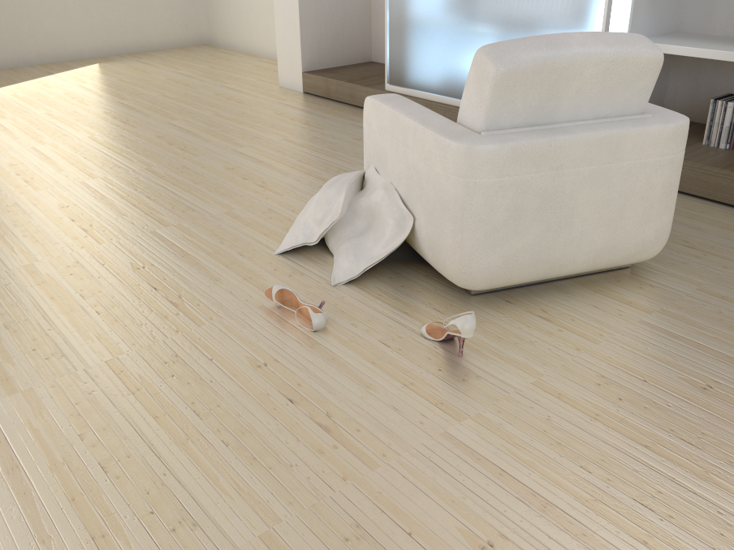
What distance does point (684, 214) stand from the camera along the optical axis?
10.5 feet

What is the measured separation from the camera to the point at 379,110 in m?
2.78

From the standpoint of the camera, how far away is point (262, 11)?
23.3 feet

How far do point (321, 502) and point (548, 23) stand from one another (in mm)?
3011

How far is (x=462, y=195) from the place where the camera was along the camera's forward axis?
228cm

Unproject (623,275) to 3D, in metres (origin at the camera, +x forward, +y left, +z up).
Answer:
(2.67, -0.95, 0.00)

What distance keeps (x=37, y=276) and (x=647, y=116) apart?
230 centimetres

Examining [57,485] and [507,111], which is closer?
[57,485]

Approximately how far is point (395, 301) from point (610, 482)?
102 cm

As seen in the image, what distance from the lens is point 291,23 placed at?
5532 millimetres

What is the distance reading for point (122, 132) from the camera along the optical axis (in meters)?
4.67

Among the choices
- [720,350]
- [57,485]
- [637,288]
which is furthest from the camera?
[637,288]

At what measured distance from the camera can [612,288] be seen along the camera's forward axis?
2580mm

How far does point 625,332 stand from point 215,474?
135 centimetres

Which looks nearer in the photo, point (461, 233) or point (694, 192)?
point (461, 233)

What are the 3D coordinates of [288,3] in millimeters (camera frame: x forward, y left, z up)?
(5492, 603, 2087)

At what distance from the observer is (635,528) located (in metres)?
1.57

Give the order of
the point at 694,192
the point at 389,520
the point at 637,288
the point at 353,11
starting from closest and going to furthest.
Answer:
the point at 389,520
the point at 637,288
the point at 694,192
the point at 353,11

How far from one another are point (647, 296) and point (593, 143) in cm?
59

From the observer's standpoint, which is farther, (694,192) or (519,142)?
(694,192)

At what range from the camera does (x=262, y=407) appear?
197cm

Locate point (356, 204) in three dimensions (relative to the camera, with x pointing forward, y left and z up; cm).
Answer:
(285, 4, 28)

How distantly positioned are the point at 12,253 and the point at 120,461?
1533mm
